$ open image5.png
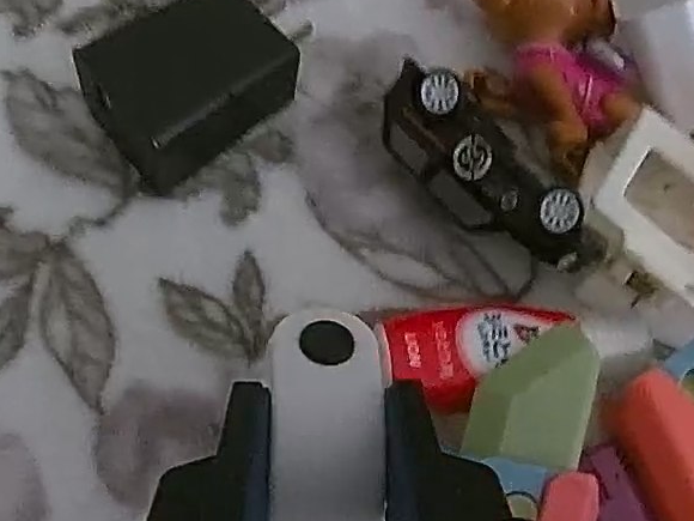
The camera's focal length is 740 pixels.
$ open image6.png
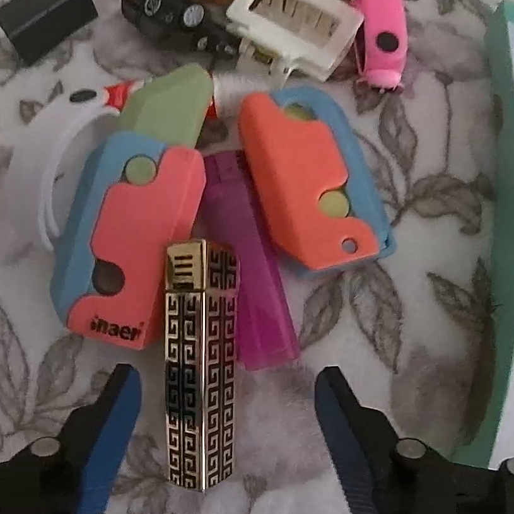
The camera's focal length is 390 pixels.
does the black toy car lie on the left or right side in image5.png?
right

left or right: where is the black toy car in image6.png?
left

